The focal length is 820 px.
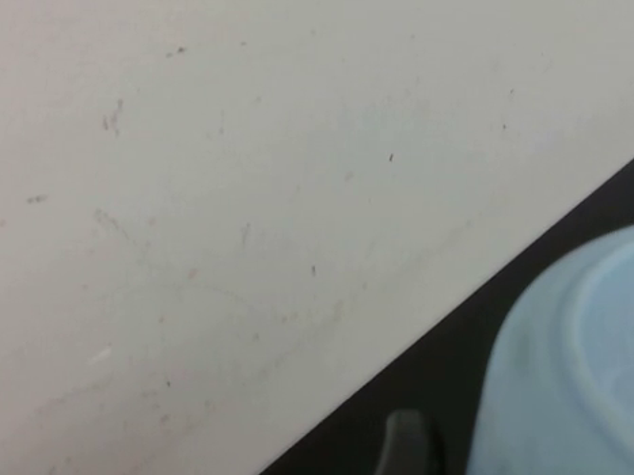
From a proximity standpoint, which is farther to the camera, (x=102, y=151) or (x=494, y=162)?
(x=494, y=162)

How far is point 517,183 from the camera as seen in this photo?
0.379 meters

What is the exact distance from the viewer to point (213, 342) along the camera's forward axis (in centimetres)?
26.7

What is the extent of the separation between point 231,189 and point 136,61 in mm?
53

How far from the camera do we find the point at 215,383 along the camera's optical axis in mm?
276

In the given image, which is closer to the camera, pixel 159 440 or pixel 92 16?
pixel 92 16

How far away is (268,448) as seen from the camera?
314 mm

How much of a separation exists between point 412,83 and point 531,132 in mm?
103

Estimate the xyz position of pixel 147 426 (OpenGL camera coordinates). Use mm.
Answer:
(-53, -59, -261)

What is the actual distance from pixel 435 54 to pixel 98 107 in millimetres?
132

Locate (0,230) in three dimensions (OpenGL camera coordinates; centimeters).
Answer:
(-7.2, 0.2, -19.5)

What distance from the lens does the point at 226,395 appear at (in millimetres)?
283

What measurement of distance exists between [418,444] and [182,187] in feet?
0.467

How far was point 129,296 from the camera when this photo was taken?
0.761 ft

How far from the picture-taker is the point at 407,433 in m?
0.107

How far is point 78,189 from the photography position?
0.205 meters

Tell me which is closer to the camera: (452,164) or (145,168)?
(145,168)

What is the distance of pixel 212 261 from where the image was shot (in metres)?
0.250

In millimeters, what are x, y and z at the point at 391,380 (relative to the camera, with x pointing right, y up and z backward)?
(33, -63, -358)

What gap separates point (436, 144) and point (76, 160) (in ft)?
0.501

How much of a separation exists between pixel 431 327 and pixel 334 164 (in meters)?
0.132
